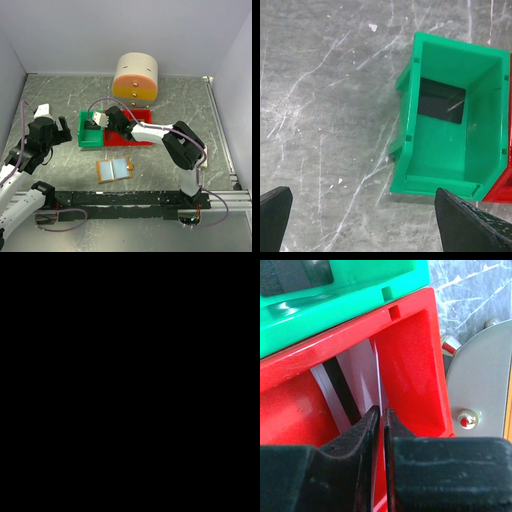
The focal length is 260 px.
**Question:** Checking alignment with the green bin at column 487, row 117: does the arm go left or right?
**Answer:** right

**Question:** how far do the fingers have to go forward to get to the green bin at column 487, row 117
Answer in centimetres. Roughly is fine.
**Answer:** ~17cm

